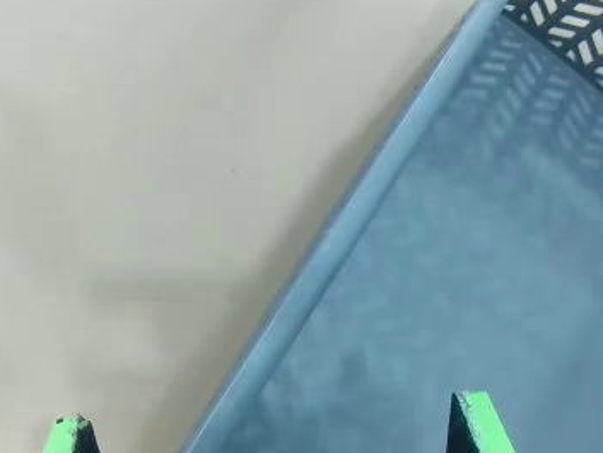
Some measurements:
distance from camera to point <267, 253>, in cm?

Around 25.5 cm.

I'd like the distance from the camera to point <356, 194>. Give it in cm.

I'd say 13.5 cm.

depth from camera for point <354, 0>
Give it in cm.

Approximately 28.3 cm.

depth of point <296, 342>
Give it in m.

Close to 0.247 m.

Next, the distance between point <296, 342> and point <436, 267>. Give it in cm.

approx 6.9 cm

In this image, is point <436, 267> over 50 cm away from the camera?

no

